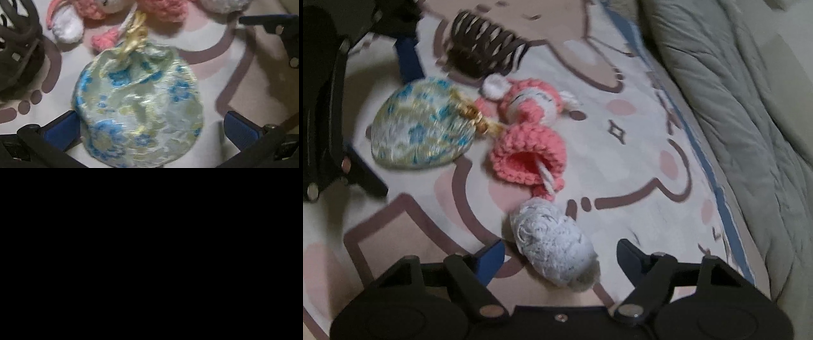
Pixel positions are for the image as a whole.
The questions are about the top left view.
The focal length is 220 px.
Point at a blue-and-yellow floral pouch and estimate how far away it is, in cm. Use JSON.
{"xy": [140, 111], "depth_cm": 13.1}
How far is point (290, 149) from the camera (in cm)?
7.8
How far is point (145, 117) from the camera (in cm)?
12.9
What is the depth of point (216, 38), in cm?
19.3
